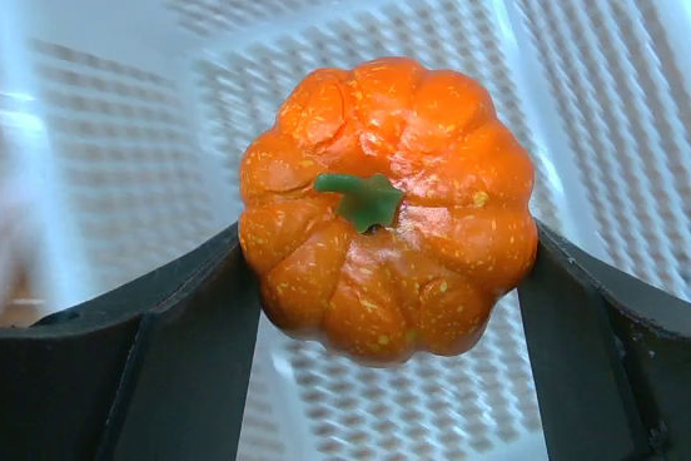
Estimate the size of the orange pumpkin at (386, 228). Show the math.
Physical span ≈ 7.4 cm
Endpoints: (378, 59), (394, 364)
Span in the image = √((394 - 378)² + (364 - 59)²) = 305 px
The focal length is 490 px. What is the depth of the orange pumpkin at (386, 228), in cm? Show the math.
Depth = focal length · physical span / span in the image = 490 · 7.4 / 305 = 11.9 cm
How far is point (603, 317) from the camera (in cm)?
8.3
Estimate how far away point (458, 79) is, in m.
0.124
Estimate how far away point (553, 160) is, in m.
0.283
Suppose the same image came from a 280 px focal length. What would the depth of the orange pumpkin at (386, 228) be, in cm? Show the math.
Depth = focal length · physical span / span in the image = 280 · 7.4 / 305 = 6.8 cm
